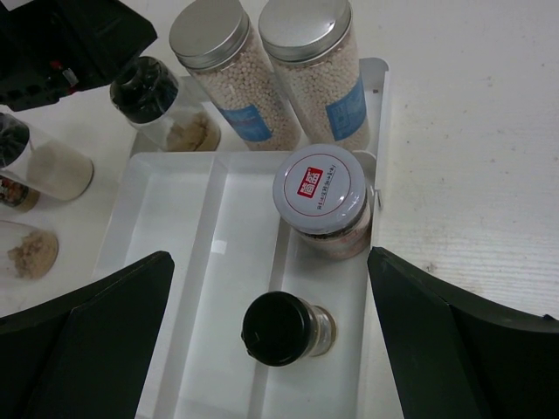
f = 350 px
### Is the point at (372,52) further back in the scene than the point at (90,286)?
Yes

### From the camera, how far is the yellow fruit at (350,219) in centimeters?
Not in the image

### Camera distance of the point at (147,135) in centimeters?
33.3

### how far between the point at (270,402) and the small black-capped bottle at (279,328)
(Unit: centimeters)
12.5

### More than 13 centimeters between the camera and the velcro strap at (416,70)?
Not in the image

